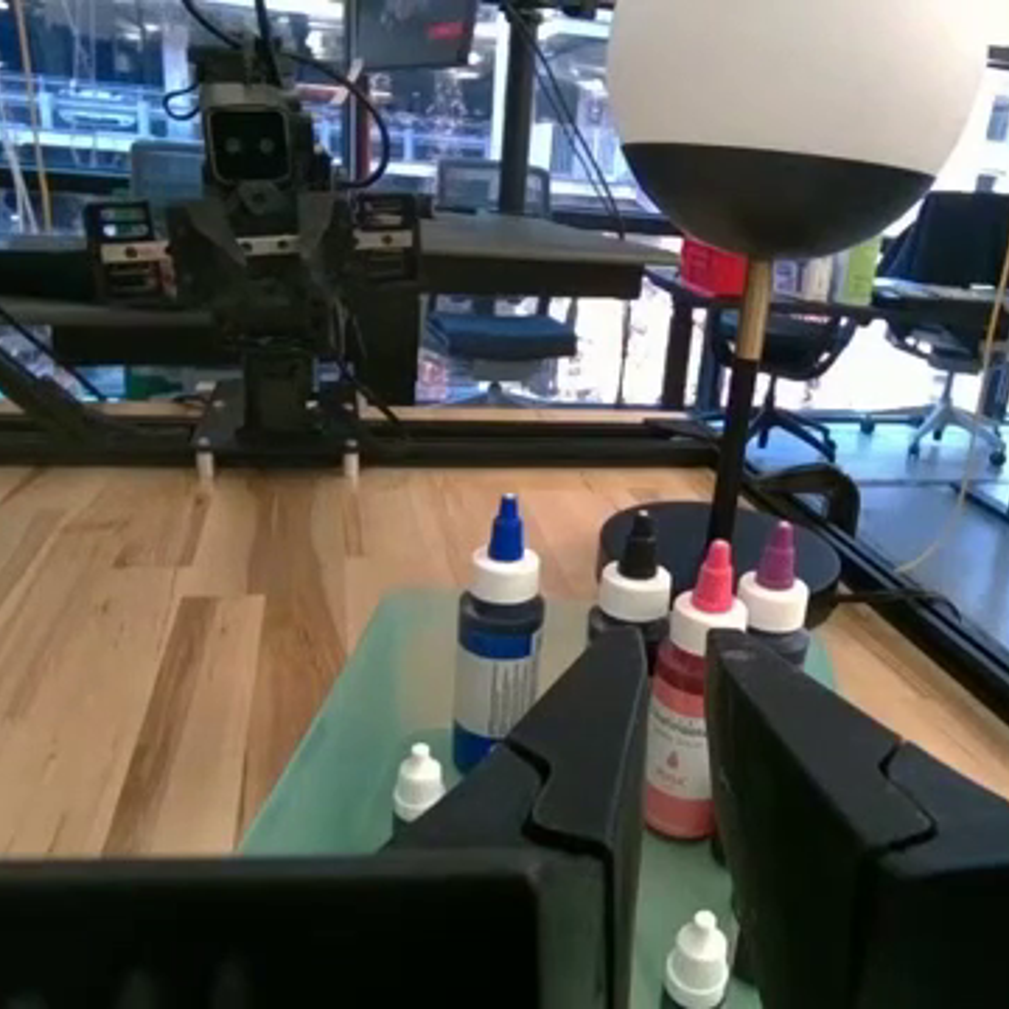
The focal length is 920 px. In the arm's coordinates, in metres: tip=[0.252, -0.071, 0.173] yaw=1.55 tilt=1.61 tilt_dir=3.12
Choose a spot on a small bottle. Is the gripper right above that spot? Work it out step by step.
Small bottle: pixel (632, 584)
Where the gripper would land: below the image
Gap right in the image: about 0.011 m
Gap up in the image: about 0.223 m
Image right, in the arm's axes = (cos(yaw), sin(yaw)) = (cos(1.55), sin(1.55)) = (0.021, 1.000)
Image up, in the arm's axes = (-sin(yaw), cos(yaw)) = (-1.000, 0.021)
Move = gap right * image right + gap up * image up = 0.011 * (0.021, 1.000) + 0.223 * (-1.000, 0.021) = (-0.223, 0.016) m
New position = tip + move = (0.252, -0.071) + (-0.223, 0.016) = (0.029, -0.055) m
Length of the move = sqrt((-0.223)^2 + 0.016^2) = 0.224 m
Lined up (within 0.02 m)? 0.224 >= 0.02, so no
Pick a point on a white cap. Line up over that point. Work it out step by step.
White cap: pixel (421, 772)
Where the gripper would land: below the image
Gap right in the image: about -0.059 m
Gap up in the image: about 0.174 m
Image right, in the arm's axes = (cos(yaw), sin(yaw)) = (cos(1.55), sin(1.55)) = (0.021, 1.000)
Image up, in the arm's axes = (-sin(yaw), cos(yaw)) = (-1.000, 0.021)
Move = gap right * image right + gap up * image up = -0.059 * (0.021, 1.000) + 0.174 * (-1.000, 0.021) = (-0.175, -0.055) m
New position = tip + move = (0.252, -0.071) + (-0.175, -0.055) = (0.077, -0.126) m
Length of the move = sqrt((-0.175)^2 + (-0.055)^2) = 0.183 m
Already lined up (within 0.02 m)? 0.183 >= 0.02, so no
